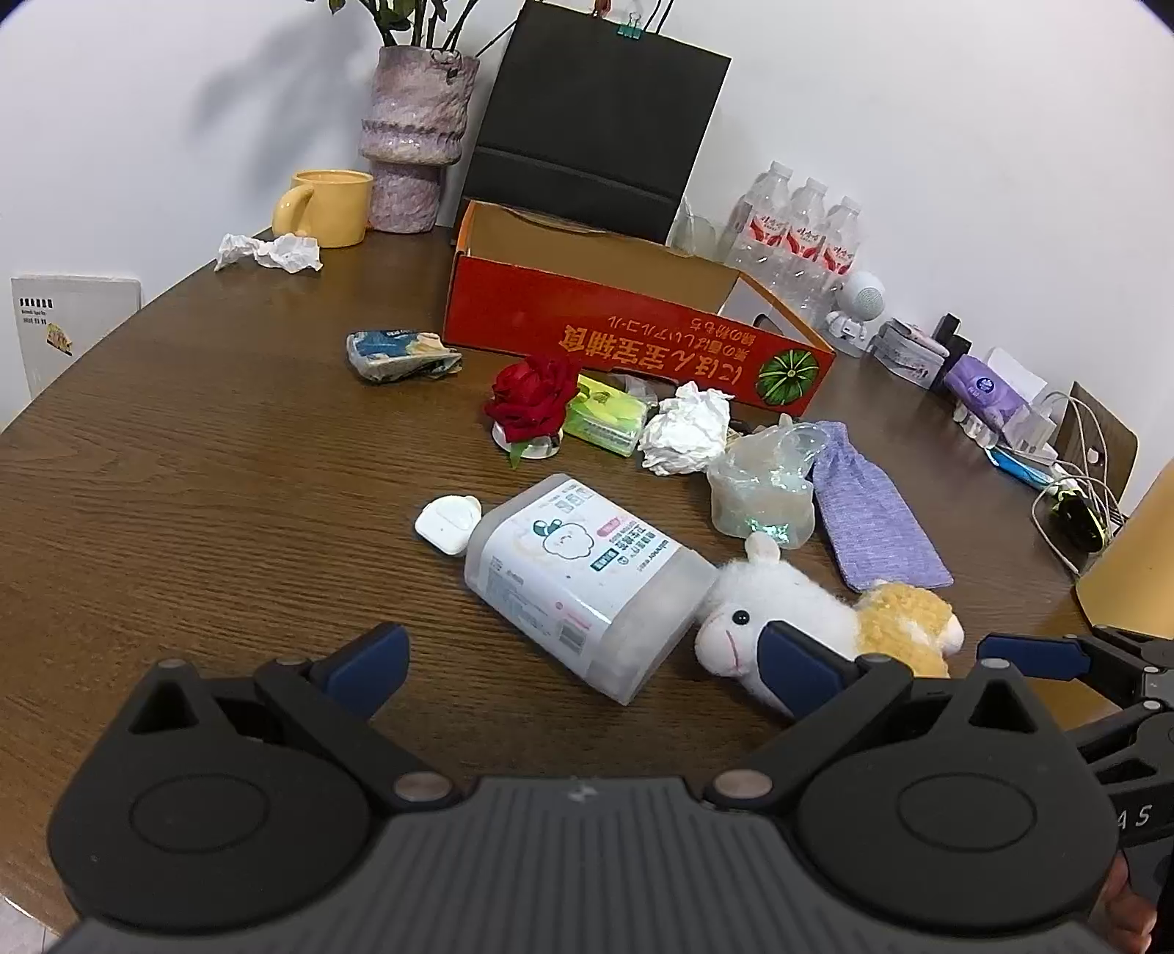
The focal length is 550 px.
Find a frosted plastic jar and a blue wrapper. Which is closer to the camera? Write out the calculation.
Frosted plastic jar: at (588, 580), depth ≈ 18.9 cm
Blue wrapper: at (400, 353), depth ≈ 31.8 cm
Comparison: 18.9 < 31.8
Closer to the camera: frosted plastic jar
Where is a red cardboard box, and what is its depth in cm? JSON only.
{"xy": [624, 338], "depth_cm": 40.4}
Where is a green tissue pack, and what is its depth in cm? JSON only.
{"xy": [606, 415], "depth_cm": 32.9}
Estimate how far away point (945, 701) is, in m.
0.07
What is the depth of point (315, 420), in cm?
28.3
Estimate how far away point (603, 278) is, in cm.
58.9
